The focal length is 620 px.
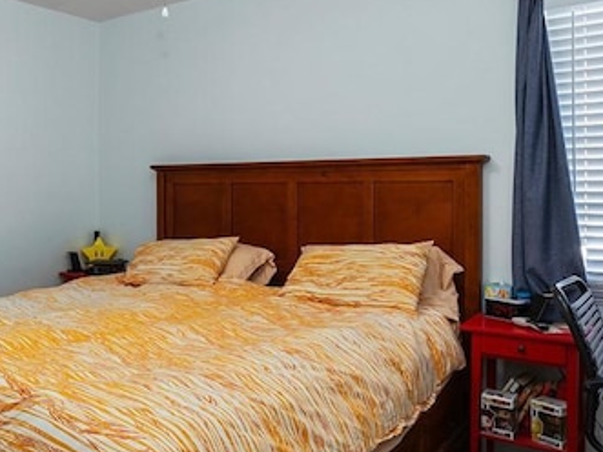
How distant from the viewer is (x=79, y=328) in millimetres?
2253

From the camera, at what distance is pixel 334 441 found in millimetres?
1888

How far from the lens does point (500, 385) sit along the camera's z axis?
129 inches

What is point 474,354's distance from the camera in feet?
9.64

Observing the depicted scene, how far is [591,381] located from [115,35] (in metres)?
3.79

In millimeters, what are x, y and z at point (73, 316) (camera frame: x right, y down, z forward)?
(-952, 378, 2464)

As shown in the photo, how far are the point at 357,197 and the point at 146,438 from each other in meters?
2.32

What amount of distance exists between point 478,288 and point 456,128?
2.72ft

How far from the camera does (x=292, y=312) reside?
111 inches

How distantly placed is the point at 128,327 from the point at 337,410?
0.89m

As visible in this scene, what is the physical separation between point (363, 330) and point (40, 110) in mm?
2942

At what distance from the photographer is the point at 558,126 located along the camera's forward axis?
10.1 ft

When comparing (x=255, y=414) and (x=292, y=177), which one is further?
(x=292, y=177)

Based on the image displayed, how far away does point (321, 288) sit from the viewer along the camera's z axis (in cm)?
308

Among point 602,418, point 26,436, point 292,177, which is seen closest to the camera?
point 26,436

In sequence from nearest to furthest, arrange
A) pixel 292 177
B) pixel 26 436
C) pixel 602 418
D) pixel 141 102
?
pixel 26 436 → pixel 602 418 → pixel 292 177 → pixel 141 102

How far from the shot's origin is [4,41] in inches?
152

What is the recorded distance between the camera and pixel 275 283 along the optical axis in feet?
12.2

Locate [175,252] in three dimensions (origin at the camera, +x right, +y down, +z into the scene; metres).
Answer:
(-0.75, 0.15, 3.57)

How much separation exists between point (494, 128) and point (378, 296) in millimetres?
1086

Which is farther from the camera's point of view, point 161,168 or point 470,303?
point 161,168

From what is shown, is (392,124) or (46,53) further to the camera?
(46,53)

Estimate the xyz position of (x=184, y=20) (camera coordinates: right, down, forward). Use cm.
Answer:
(-81, -142, 416)
